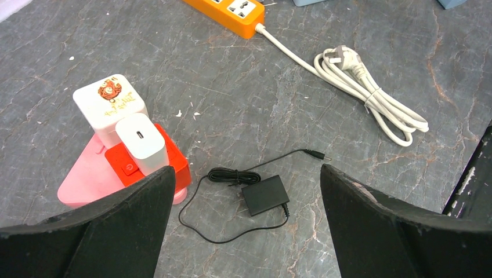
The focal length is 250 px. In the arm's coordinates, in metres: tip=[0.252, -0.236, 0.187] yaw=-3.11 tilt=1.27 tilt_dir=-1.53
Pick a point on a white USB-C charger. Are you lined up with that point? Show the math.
White USB-C charger: pixel (141, 136)
Going straight down, the gripper lands at: (251, 204)
Offset right in the image ≈ -0.088 m
Offset up in the image ≈ 0.041 m
Image right, in the arm's axes = (cos(yaw), sin(yaw)) = (cos(-3.11), sin(-3.11)) = (-1.000, -0.032)
Image up, in the arm's axes = (-sin(yaw), cos(yaw)) = (0.032, -1.000)
Move = offset right * image right + offset up * image up = -0.088 * (-1.000, -0.032) + 0.041 * (0.032, -1.000) = (0.089, -0.038) m
Target = tip + move = (0.252, -0.236) + (0.089, -0.038) = (0.341, -0.274) m
Distance to move = sqrt(0.089^2 + (-0.038)^2) = 0.097 m
Lined up (within 0.02 m)? 0.097 >= 0.02, so no
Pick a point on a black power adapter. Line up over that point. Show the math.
Black power adapter: pixel (265, 194)
Going straight down, the gripper lands at: (251, 204)
Offset right in the image ≈ 0.016 m
Offset up in the image ≈ 0.011 m
Image right, in the arm's axes = (cos(yaw), sin(yaw)) = (cos(-3.11), sin(-3.11)) = (-1.000, -0.032)
Image up, in the arm's axes = (-sin(yaw), cos(yaw)) = (0.032, -1.000)
Move = offset right * image right + offset up * image up = 0.016 * (-1.000, -0.032) + 0.011 * (0.032, -1.000) = (-0.016, -0.012) m
Target = tip + move = (0.252, -0.236) + (-0.016, -0.012) = (0.236, -0.248) m
Distance to move = sqrt((-0.016)^2 + (-0.012)^2) = 0.02000 m
Already lined up (within 0.02 m)? 0.02000 >= 0.02, so no
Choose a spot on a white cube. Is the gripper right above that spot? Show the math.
White cube: pixel (110, 104)
Going straight down, the gripper lands at: (251, 204)
Offset right in the image ≈ -0.145 m
Offset up in the image ≈ 0.094 m
Image right, in the arm's axes = (cos(yaw), sin(yaw)) = (cos(-3.11), sin(-3.11)) = (-1.000, -0.032)
Image up, in the arm's axes = (-sin(yaw), cos(yaw)) = (0.032, -1.000)
Move = offset right * image right + offset up * image up = -0.145 * (-1.000, -0.032) + 0.094 * (0.032, -1.000) = (0.148, -0.089) m
Target = tip + move = (0.252, -0.236) + (0.148, -0.089) = (0.400, -0.325) m
Distance to move = sqrt(0.148^2 + (-0.089)^2) = 0.173 m
Lined up (within 0.02 m)? 0.173 >= 0.02, so no
